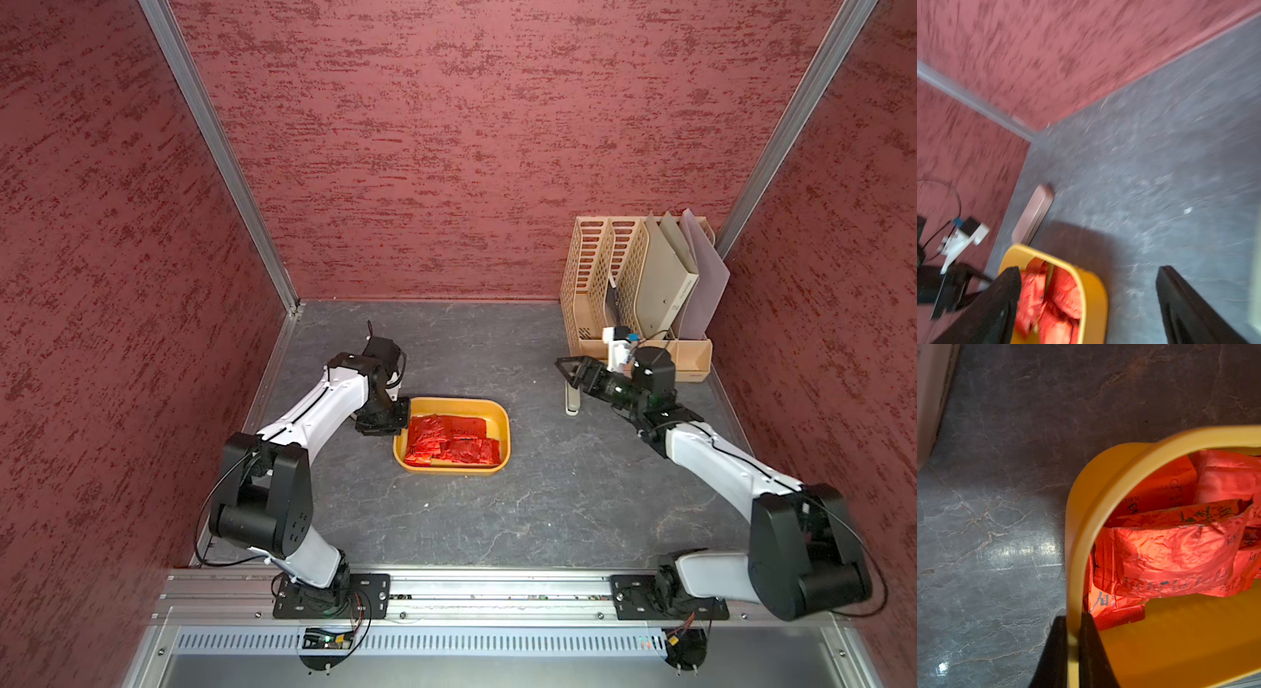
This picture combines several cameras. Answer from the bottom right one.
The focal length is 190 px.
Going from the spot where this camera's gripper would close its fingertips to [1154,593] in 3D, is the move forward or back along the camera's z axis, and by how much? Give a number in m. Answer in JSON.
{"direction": "forward", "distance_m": 0.022}

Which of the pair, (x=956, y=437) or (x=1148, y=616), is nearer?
(x=956, y=437)

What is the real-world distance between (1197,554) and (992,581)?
5.98 inches

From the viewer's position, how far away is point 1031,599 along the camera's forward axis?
0.172 metres

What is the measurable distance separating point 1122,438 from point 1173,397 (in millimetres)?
43

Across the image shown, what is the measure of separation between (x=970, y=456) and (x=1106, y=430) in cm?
9.6

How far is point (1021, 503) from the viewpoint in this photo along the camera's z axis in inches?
5.56

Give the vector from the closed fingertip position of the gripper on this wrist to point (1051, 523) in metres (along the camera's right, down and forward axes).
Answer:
(-0.023, -0.044, 0.057)

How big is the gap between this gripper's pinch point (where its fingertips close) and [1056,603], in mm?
92

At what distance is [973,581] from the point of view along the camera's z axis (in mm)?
153

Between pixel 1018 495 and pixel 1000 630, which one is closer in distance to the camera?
pixel 1018 495

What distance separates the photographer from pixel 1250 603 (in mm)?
198

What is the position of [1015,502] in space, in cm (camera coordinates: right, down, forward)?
(-5.6, -0.9, 14.0)

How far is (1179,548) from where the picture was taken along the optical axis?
0.343ft

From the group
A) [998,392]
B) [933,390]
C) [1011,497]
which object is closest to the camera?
[933,390]

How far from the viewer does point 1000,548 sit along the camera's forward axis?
0.490 feet

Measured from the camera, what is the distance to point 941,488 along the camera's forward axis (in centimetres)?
12.5

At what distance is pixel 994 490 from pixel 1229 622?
224mm

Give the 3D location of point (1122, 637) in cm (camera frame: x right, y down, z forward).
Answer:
(2.6, 9.3, 16.1)

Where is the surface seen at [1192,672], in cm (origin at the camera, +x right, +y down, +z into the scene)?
(7.6, 10.9, 15.1)

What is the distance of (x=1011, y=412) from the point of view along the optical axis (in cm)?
12.0

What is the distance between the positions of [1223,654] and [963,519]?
22.5 centimetres

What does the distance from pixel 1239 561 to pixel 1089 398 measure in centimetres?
15.1

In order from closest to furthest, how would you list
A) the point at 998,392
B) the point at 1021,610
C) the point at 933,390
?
the point at 933,390
the point at 998,392
the point at 1021,610

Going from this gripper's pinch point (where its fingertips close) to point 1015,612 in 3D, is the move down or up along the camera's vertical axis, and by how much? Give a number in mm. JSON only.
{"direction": "down", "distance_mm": 33}

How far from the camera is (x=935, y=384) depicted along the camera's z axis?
3.53 inches
